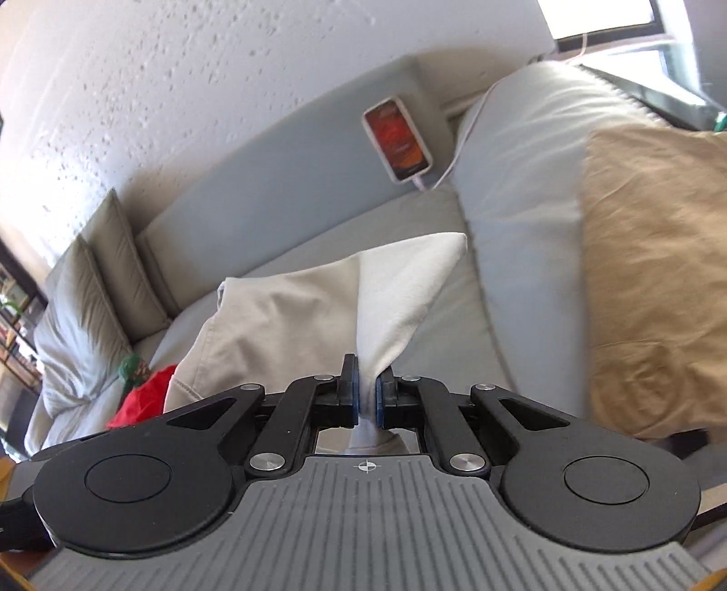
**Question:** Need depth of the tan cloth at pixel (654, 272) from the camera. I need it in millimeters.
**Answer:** It's about 160 millimeters away.

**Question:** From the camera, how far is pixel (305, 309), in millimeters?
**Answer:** The depth is 165 millimeters.

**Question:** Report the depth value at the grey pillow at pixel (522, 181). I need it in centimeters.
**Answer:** It's roughly 36.7 centimeters from the lens.

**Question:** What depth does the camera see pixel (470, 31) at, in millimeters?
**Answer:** 571 millimeters or so.

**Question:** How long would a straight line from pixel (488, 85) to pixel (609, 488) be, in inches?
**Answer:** Best guess: 32.4 inches.

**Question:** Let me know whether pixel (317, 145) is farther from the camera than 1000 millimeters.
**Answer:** No.

